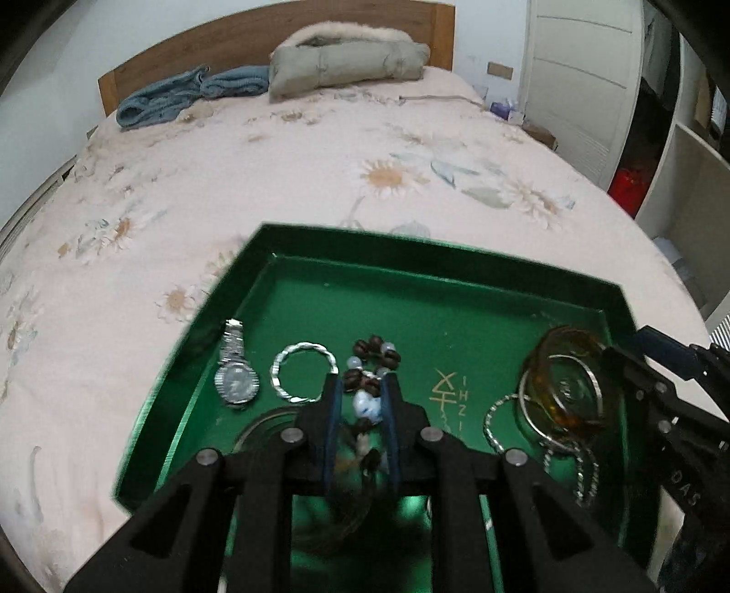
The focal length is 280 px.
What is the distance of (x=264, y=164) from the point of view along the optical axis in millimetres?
346

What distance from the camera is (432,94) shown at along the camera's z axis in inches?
26.91

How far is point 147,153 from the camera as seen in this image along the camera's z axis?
539mm

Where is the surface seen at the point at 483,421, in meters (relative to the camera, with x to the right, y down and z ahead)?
(0.067, 0.063, 0.135)

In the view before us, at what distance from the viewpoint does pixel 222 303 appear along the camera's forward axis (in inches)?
6.65

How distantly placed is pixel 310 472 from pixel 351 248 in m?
0.16

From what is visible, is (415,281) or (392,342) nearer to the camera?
(392,342)

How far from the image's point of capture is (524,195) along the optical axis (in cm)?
29.6

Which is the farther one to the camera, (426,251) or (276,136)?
(276,136)

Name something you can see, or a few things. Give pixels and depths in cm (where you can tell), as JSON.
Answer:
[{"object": "green tray", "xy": [438, 269], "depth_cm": 19.6}, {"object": "beaded bracelet", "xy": [372, 361]}]

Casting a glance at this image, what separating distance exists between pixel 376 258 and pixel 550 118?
5.000 ft

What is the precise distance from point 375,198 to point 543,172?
329mm

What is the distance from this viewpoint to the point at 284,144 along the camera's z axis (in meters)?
0.40

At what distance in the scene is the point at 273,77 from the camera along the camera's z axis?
67.7 centimetres

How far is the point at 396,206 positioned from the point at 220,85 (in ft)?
3.24

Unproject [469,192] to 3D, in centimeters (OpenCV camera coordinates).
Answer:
(12.4, -13.1, 28.6)

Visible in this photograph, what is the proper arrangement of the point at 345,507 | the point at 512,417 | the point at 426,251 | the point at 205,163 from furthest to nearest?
the point at 205,163 > the point at 426,251 > the point at 512,417 > the point at 345,507

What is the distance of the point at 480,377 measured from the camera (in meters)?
0.15
